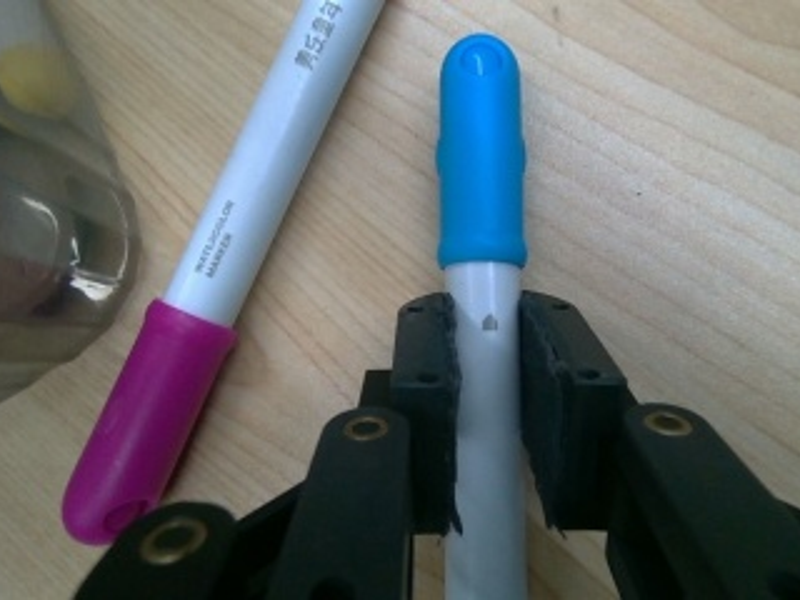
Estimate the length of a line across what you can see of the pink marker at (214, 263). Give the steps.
Actual size ≈ 1.3 cm
Opposite edges: (186, 250), (252, 280)
Size in the image = √((252 - 186)² + (280 - 250)²) = 72 px
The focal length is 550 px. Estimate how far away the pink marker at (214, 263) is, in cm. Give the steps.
Depth = focal length · actual size / size in the image = 550 · 1.3 / 72 = 9.9 cm
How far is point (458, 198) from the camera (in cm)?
8.8
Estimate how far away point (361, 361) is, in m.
0.115
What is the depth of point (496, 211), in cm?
8.7
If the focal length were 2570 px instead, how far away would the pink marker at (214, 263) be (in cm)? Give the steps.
Depth = focal length · actual size / size in the image = 2570 · 1.3 / 72 = 46.4 cm
